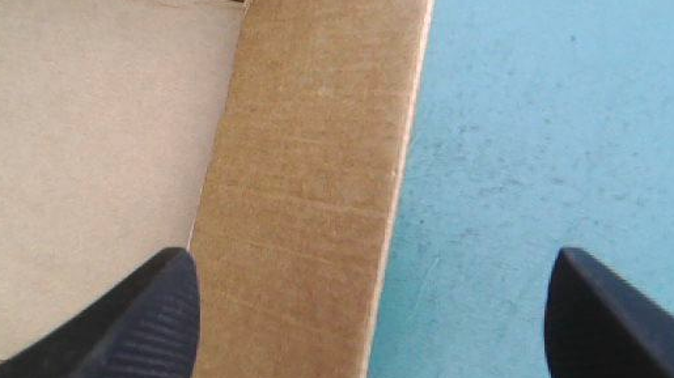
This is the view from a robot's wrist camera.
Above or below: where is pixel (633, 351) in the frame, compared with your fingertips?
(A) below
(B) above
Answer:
(A) below
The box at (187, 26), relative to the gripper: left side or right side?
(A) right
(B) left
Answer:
(B) left
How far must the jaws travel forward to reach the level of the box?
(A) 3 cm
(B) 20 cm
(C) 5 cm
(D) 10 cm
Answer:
(B) 20 cm
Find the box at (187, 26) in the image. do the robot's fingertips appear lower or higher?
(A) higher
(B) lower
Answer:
(B) lower
